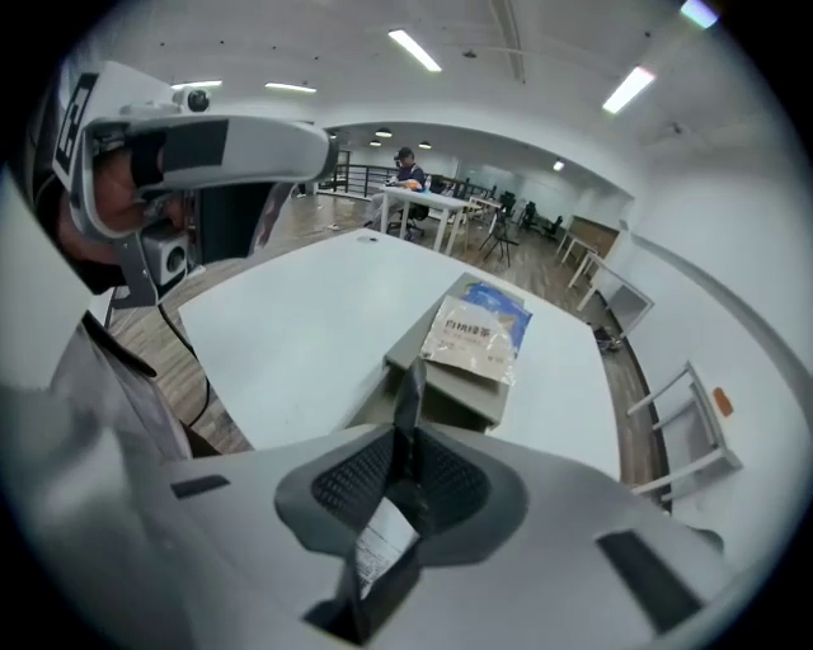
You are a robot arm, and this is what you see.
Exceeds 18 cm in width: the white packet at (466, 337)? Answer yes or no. no
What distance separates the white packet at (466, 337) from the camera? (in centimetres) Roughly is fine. 18
